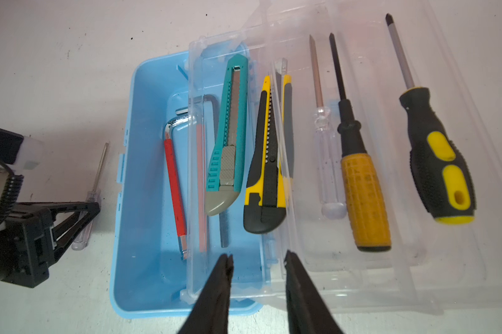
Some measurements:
Q1. If the picture were gradually cropped from its left side, which of the teal utility knife near 227,161 or the black-and-yellow screwdriver near 368,216 would survive longer? Format: JSON
A1. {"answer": "the black-and-yellow screwdriver"}

Q2. Would nudging the black-and-yellow screwdriver near 368,216 leftward in the camera's view give it more room from the teal utility knife near 227,161? Format: JSON
A2. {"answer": "no"}

Q3. Suppose you skip the black-and-yellow screwdriver near 368,216 except when it is nearer the camera than the teal utility knife near 227,161. Do you skip the black-and-yellow screwdriver near 368,216? Format: JSON
A3. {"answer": "no"}

